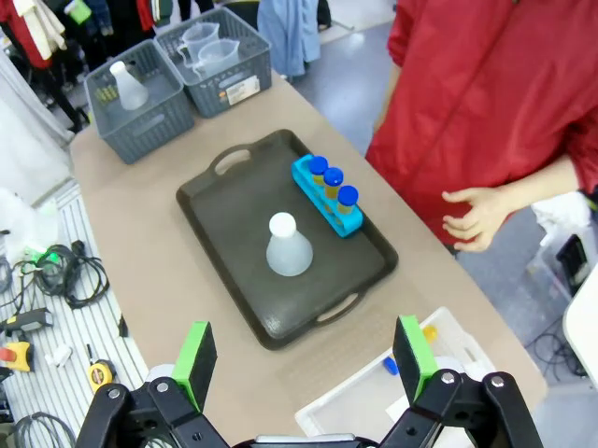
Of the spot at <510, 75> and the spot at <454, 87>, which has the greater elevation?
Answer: spot at <510, 75>
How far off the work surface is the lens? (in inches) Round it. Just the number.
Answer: 23
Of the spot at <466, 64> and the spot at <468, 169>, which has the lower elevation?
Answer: spot at <468, 169>
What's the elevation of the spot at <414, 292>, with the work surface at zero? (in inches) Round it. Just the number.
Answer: 0
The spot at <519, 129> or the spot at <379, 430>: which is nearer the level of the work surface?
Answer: spot at <379, 430>
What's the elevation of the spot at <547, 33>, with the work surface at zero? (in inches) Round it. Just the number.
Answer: 15
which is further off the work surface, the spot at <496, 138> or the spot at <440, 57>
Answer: spot at <440, 57>
